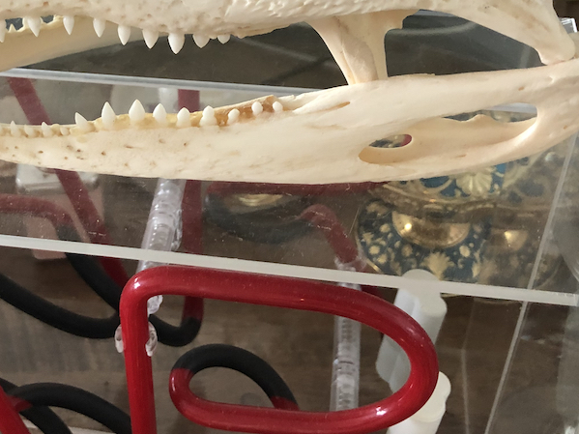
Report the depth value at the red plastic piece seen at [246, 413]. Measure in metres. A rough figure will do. 0.36 m
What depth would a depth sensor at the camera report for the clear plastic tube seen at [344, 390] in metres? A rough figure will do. 0.40 m
